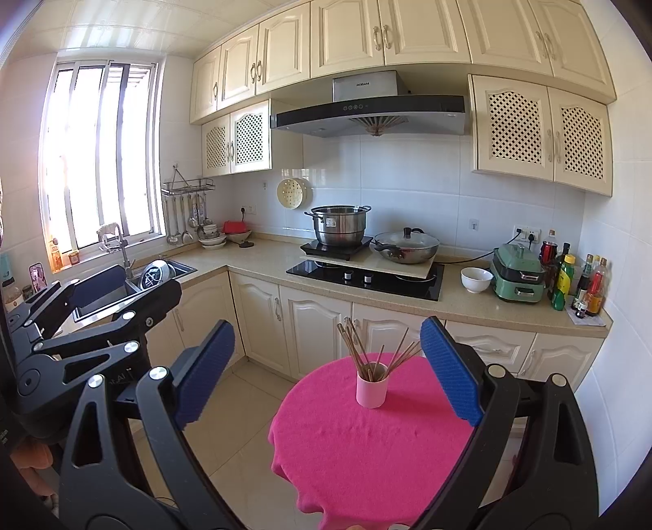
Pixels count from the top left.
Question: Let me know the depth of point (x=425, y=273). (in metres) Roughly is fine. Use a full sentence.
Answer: The camera is separated from point (x=425, y=273) by 1.0 m.

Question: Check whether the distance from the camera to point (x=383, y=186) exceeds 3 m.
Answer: no

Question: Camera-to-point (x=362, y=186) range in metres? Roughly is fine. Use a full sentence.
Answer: Point (x=362, y=186) is at a depth of 1.5 m.

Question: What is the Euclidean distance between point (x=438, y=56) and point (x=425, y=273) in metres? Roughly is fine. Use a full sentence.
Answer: The 3D distance between point (x=438, y=56) and point (x=425, y=273) comes to 0.9 m.

